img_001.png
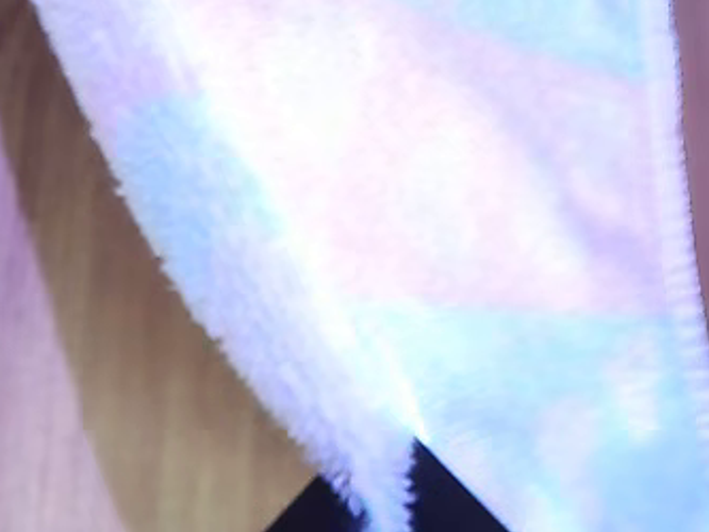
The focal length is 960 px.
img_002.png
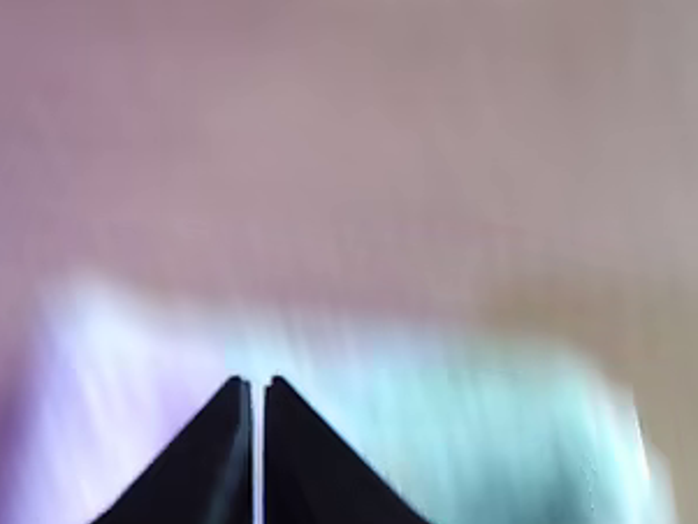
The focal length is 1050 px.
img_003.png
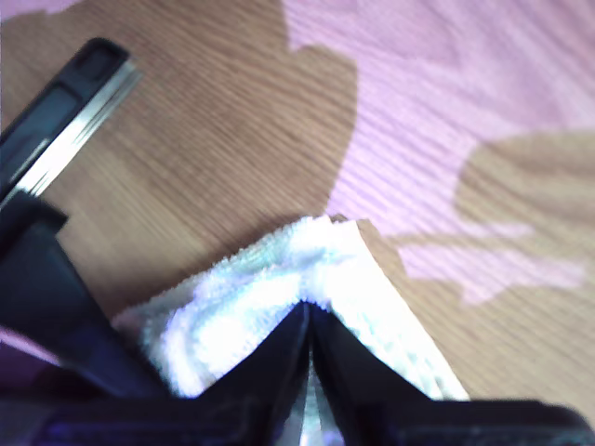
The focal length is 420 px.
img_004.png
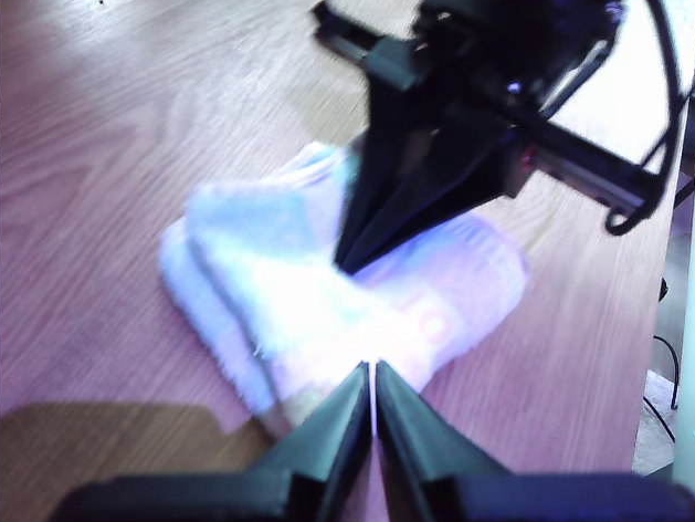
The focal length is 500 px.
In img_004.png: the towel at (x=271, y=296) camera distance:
8 inches
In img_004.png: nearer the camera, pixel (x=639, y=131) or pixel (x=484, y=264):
pixel (x=484, y=264)
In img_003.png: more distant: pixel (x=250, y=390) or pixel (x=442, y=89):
pixel (x=442, y=89)
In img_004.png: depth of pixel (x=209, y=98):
11 inches
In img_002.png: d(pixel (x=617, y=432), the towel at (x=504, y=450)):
1 inch
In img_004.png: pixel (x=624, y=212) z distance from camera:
7 inches
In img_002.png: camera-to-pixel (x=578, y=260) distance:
9 inches
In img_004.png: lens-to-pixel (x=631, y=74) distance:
16 inches
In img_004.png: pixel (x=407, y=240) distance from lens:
9 inches
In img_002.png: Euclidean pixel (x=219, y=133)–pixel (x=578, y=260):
3 inches
